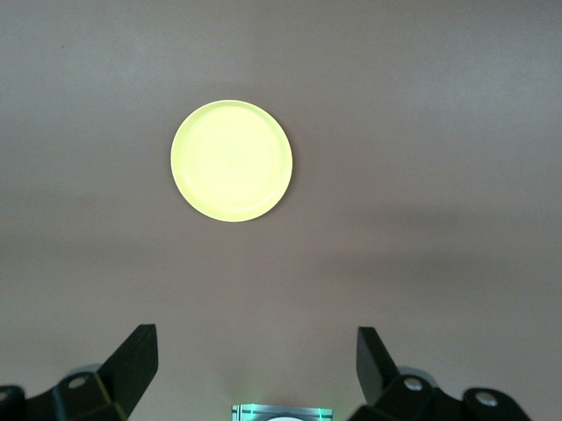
The end effector points straight at the yellow plate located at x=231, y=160 after shifting 66mm to the left and 97mm up.
The remaining forward travel before the fingers are even with the yellow plate is 381mm.
